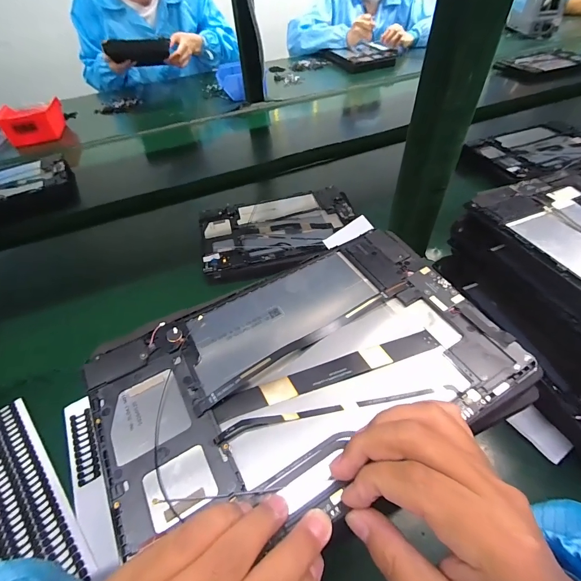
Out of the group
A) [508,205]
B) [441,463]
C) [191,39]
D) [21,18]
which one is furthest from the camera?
[21,18]

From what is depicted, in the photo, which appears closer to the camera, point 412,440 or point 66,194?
point 412,440

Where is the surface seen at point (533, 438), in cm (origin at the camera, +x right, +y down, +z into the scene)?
(22.4, 13.6, 30.2)

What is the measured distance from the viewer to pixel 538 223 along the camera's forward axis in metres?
0.298

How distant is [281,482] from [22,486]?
290 mm

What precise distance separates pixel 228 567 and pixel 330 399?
0.093 m

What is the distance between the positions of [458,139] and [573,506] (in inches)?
12.44

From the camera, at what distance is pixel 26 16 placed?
1.590m

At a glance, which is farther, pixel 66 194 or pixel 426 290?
pixel 66 194

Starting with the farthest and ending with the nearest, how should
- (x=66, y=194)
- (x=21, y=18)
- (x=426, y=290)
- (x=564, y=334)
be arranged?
(x=21, y=18) → (x=66, y=194) → (x=564, y=334) → (x=426, y=290)

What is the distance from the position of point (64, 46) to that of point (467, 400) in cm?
246.1

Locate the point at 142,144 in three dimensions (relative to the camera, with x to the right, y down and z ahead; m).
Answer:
(-0.453, -0.448, 1.002)

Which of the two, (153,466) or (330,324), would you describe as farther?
(330,324)

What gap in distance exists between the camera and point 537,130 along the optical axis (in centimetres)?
66.7

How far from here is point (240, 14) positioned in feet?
2.464

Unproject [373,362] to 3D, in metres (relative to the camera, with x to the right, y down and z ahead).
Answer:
(0.051, 0.045, 0.202)

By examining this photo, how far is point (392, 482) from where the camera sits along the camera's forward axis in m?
0.136

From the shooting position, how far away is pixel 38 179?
0.666m

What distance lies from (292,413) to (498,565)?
104 millimetres

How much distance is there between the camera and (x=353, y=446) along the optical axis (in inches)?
6.02

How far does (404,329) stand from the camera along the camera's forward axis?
0.711ft

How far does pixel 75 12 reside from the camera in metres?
1.015

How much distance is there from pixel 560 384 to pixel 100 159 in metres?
1.141
